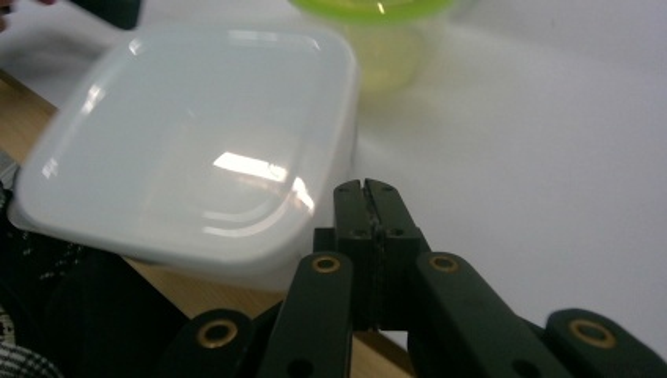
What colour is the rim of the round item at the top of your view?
It is bright lime green.
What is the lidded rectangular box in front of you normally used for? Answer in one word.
Storage
Looking at this photo, what's the depth of the spot at (x=361, y=211)?
9.1 cm
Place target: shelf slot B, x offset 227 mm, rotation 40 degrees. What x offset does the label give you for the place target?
The x offset is 227 mm.
Estimate how far from the lens the spot at (x=549, y=257) is.
16.0 cm
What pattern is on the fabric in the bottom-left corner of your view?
It has a small dark and light checked pattern.
Depth of the spot located at (x=378, y=32) from the viewer?
24.7 cm
